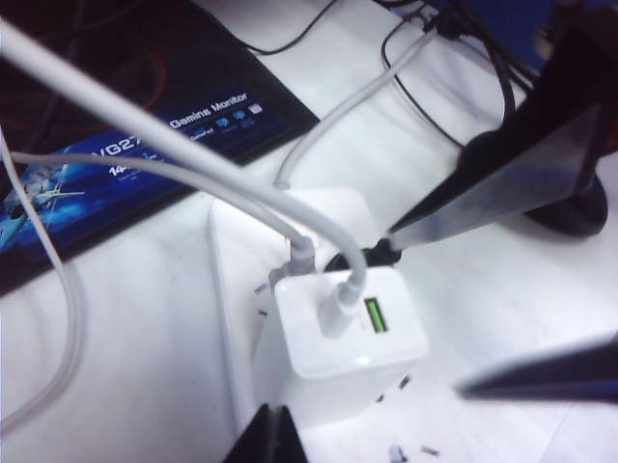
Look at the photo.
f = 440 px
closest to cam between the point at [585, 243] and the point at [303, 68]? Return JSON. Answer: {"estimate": "point at [585, 243]"}
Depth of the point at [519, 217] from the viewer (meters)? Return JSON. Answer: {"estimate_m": 0.313}
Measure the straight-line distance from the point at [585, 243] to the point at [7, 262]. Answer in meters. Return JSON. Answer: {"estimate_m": 0.350}
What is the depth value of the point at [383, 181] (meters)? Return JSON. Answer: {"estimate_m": 0.310}
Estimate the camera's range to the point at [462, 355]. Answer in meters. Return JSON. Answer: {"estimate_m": 0.238}
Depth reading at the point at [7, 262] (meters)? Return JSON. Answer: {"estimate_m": 0.208}
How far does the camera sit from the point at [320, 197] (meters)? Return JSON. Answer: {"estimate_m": 0.253}
